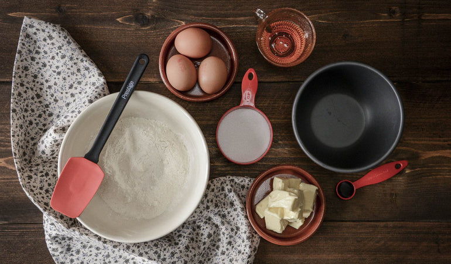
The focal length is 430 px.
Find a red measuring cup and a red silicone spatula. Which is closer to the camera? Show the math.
Red measuring cup: pixel (245, 127), depth ≈ 71.3 cm
Red silicone spatula: pixel (88, 166), depth ≈ 62.3 cm
Depths: 62.3 < 71.3
Answer: red silicone spatula
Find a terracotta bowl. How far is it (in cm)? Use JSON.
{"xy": [217, 51], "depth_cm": 71.2}
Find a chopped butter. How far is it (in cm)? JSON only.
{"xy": [287, 203], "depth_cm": 66.2}
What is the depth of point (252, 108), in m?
0.715
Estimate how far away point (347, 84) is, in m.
0.720
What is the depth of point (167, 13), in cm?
72.2
